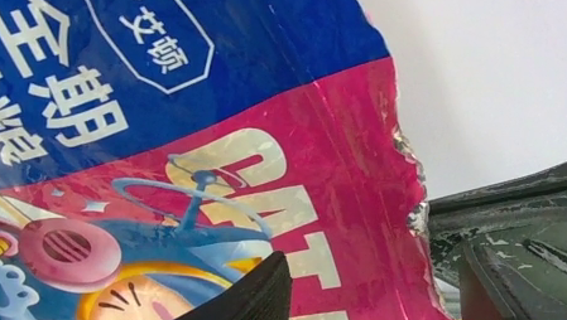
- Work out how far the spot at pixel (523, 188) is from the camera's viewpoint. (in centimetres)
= 15.0
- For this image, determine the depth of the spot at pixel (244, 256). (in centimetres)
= 17.2
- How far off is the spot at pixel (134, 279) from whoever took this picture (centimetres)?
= 18.8
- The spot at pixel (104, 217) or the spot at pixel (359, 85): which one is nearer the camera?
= spot at pixel (359, 85)
